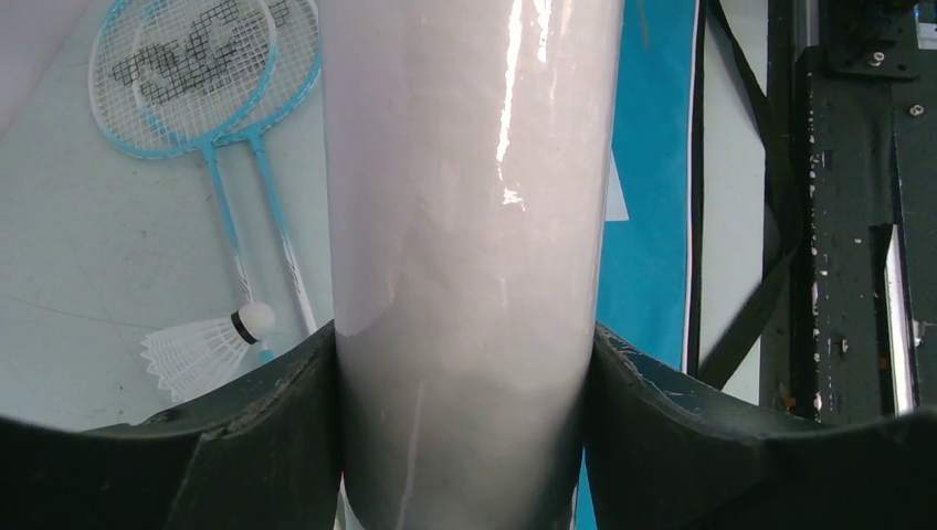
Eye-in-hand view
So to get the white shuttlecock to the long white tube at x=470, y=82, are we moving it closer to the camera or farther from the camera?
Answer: Closer
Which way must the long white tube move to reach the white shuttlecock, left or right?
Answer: Left
